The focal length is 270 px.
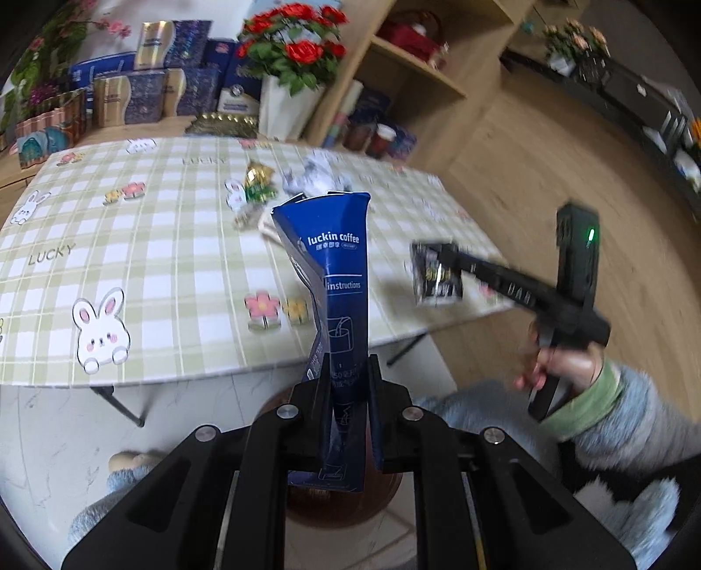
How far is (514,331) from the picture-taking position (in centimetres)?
78.5

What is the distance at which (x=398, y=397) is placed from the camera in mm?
85

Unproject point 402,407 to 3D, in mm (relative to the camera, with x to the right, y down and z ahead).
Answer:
(17, 37, 79)

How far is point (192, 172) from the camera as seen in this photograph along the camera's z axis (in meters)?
0.40

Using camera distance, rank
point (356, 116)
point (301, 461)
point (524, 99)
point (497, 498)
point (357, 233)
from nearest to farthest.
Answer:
point (497, 498), point (301, 461), point (357, 233), point (524, 99), point (356, 116)

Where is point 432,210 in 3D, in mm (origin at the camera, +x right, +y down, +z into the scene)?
(229, -221, 691)

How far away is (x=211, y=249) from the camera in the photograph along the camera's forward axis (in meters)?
0.32

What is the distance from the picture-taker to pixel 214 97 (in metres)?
0.60

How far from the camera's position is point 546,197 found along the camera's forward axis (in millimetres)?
634

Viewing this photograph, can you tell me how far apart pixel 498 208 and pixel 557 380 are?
75.8 cm

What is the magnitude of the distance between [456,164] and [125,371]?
43.37 inches

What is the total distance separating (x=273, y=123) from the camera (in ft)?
2.01

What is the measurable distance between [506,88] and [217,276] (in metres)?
1.07

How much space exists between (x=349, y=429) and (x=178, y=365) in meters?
0.20

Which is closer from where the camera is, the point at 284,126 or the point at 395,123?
the point at 284,126

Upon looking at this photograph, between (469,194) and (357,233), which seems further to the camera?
(469,194)

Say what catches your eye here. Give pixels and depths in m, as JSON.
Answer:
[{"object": "blue Luckin Coffee box", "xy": [340, 272], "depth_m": 0.093}]

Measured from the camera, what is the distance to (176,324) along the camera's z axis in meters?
0.24
